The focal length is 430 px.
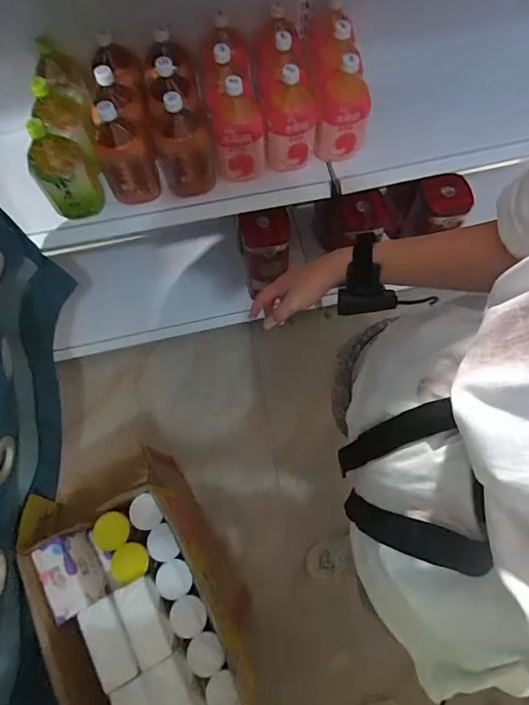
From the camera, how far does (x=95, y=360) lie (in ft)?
4.23

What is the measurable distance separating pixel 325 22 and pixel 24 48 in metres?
0.59

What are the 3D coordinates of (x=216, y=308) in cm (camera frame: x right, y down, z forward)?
(-14.5, -13.1, 129.8)

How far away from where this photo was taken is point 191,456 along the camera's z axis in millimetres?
1376

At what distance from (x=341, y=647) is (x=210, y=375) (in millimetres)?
807

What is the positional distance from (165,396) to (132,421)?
126 millimetres

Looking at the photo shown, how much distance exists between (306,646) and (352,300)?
3.149ft

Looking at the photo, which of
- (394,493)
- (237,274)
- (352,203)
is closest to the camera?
(394,493)

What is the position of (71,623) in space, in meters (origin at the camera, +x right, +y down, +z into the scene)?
(-0.317, 0.446, 0.713)

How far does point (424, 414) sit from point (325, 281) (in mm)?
216

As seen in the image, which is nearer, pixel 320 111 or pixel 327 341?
pixel 320 111

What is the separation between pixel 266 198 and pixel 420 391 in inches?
25.42

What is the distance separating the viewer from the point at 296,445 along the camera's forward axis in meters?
1.46

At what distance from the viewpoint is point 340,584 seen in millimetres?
1137

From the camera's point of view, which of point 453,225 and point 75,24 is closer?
point 75,24

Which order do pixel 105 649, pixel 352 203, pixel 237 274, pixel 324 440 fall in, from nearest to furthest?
pixel 105 649
pixel 352 203
pixel 237 274
pixel 324 440

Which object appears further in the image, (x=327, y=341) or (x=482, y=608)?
(x=327, y=341)

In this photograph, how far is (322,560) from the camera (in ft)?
3.78

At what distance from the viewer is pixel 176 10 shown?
87.9 centimetres

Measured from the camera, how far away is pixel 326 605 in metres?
1.12

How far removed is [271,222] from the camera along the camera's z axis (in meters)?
1.09

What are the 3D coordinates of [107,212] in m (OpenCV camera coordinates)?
(-0.322, -0.287, 0.889)

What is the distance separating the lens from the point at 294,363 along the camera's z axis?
1.40m
